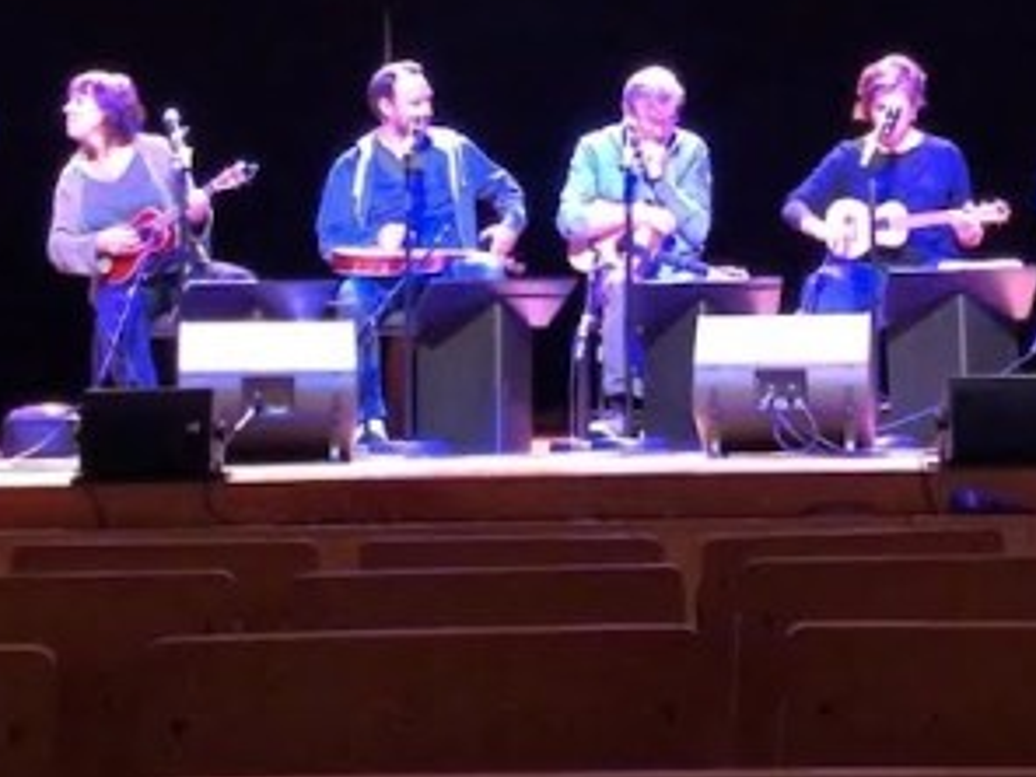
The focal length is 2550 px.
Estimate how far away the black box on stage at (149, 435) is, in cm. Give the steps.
Endpoints: (75, 437), (218, 434)
Actual size ≈ 29.7 cm
Size in the image = √((218 − 75)² + (437 − 434)²) = 143 px
Depth = focal length × actual size / size in the image = 2550 × 29.7 / 143 = 529.6 cm
